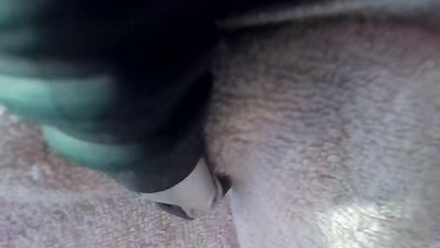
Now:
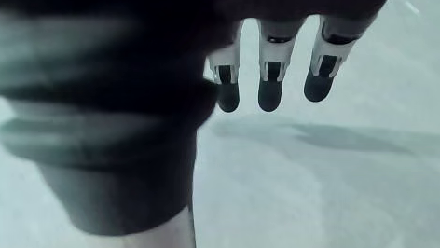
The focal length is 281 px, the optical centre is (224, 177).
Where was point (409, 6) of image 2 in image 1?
out of view
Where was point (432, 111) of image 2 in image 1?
out of view
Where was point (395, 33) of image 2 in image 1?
out of view
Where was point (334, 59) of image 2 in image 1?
moved
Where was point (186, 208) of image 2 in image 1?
on the gripper
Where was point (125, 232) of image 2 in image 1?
on the gripper
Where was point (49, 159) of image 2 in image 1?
on the gripper
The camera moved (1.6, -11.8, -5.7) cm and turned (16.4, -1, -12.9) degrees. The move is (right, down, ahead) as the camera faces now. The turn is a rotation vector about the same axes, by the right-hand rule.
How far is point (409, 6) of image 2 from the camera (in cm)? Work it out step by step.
In image 1: out of view, so can't triangulate
Depth by eye ≈ 23.7 cm
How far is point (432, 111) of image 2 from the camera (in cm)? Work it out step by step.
In image 1: out of view, so can't triangulate
Depth by eye ≈ 21.4 cm
